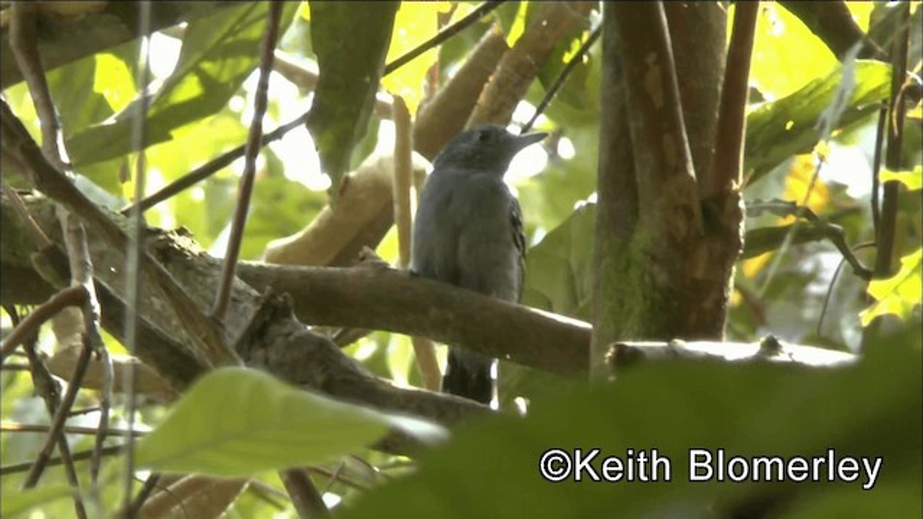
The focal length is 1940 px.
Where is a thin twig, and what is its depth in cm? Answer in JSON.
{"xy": [405, 228], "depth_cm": 85.3}
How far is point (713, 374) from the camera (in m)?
0.391
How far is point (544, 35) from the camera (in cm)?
86.6
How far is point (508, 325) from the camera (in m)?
0.671
